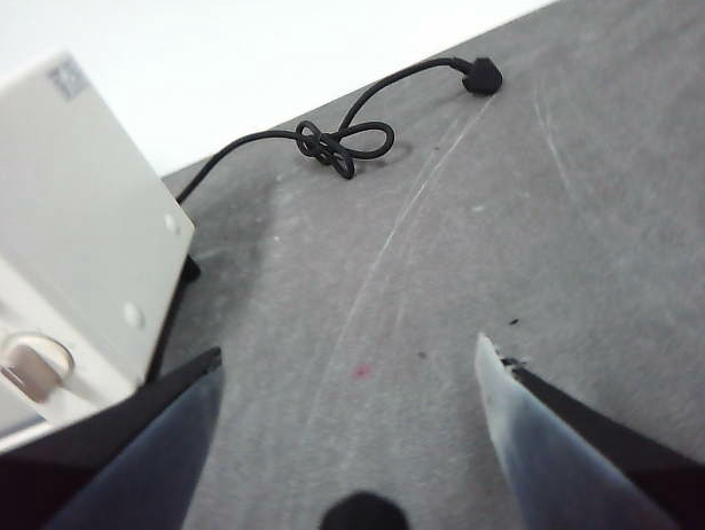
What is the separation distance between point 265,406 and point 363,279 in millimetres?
111

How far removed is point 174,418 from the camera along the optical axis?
9.9 centimetres

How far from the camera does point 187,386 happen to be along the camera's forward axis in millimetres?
104

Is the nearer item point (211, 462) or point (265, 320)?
point (211, 462)

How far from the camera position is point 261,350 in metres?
0.349

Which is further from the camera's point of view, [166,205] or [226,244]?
[226,244]

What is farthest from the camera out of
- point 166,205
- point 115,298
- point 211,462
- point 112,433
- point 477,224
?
point 166,205

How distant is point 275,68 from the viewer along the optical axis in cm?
70.3

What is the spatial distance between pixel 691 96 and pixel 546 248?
179mm

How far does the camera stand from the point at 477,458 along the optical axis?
0.228m

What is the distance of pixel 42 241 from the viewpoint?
0.933ft

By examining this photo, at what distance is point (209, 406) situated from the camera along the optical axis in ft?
0.384

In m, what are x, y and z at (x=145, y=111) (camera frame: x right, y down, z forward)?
(-0.289, -0.214, 0.725)

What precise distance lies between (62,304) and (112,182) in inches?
4.70

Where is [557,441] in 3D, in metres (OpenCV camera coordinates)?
(0.037, 0.032, 0.095)

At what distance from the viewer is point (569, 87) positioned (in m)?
0.460

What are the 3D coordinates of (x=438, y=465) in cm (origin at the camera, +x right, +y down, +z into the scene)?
(3.9, 9.0, 23.3)

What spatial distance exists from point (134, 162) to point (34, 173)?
117mm

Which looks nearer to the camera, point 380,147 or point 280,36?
point 380,147

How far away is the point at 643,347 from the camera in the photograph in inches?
9.25

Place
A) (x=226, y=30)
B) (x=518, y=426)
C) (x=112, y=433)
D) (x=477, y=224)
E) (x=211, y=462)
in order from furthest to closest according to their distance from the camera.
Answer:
(x=226, y=30)
(x=477, y=224)
(x=211, y=462)
(x=518, y=426)
(x=112, y=433)

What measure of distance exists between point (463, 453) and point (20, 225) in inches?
9.87

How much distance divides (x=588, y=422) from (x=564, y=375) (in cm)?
16.1
